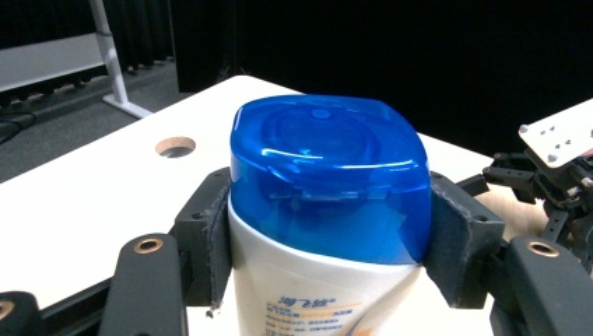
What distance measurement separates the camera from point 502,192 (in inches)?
14.78

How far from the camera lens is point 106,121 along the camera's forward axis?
1516mm

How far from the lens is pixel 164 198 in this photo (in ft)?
1.021

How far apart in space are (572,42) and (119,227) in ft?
2.955

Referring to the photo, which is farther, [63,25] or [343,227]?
[63,25]

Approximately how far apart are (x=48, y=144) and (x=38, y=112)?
0.310m

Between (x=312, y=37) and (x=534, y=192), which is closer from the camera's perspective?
(x=534, y=192)

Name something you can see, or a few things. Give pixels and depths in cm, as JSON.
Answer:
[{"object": "blue cap", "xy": [329, 174], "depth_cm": 6.5}]

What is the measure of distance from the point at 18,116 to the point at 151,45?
0.929 metres

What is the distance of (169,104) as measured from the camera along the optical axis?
5.629 feet

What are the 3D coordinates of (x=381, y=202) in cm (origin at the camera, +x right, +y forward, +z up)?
(1.9, 6.9, -0.8)

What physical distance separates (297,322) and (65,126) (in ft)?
5.820

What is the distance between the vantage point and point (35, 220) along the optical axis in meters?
0.272

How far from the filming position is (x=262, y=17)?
1.171 meters

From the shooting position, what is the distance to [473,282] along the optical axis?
0.073 metres

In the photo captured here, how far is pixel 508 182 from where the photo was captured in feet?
1.044

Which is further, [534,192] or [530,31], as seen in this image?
[530,31]

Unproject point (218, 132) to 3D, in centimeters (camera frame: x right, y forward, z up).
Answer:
(-10.6, 41.3, 4.9)
